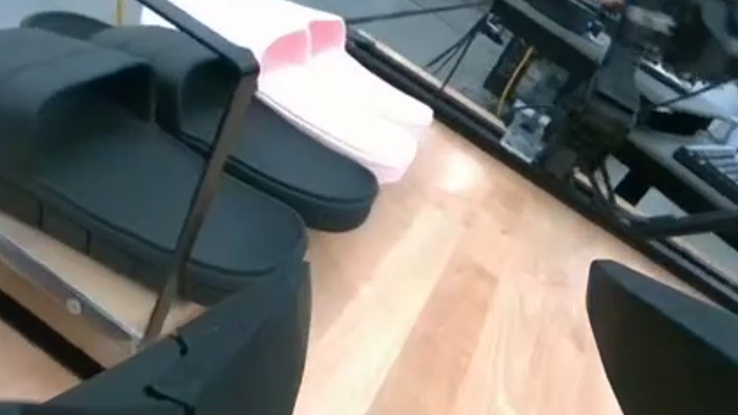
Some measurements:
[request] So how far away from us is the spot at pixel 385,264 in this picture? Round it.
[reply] 46 cm
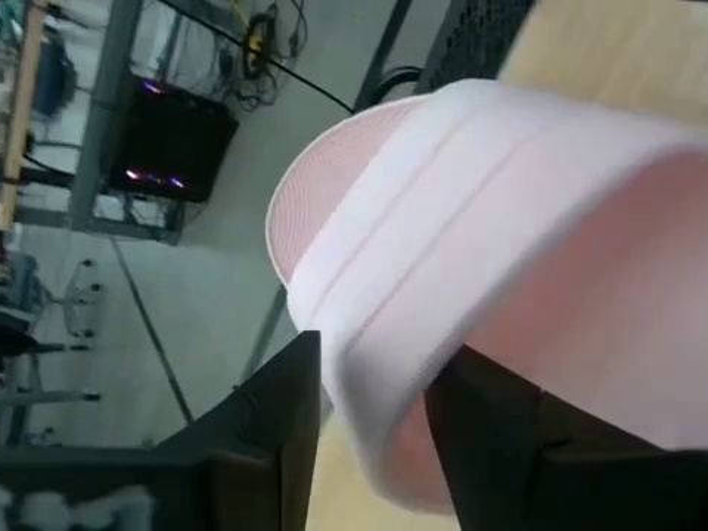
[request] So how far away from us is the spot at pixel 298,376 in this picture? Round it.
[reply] 8 cm
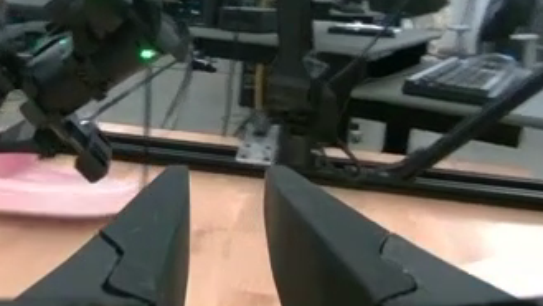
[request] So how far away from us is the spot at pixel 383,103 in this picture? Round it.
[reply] 108 cm
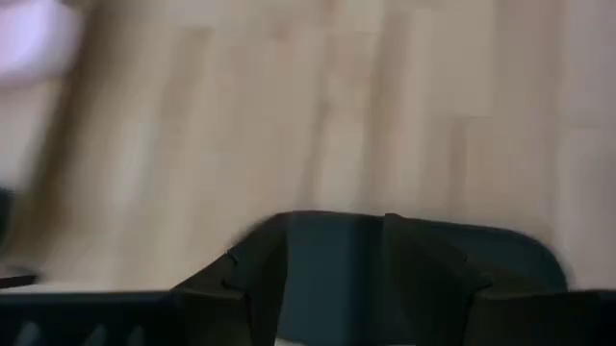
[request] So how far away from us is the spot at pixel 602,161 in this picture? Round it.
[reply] 21 cm
